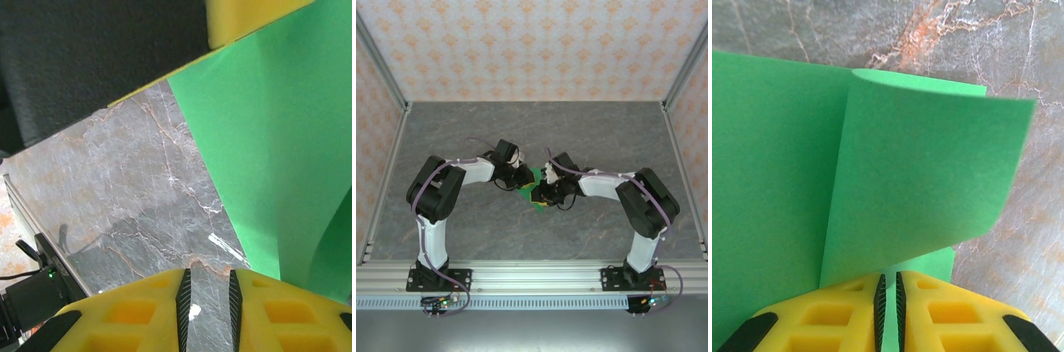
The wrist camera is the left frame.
From the tips of the fingers, how far forward along the approach axis is the paper seen at (309, 132)?

approximately 0.4 inches

how to center the jaws on the paper seen at (309, 132)? left or right, up or down, how much

right 1.1 inches / up 1.9 inches

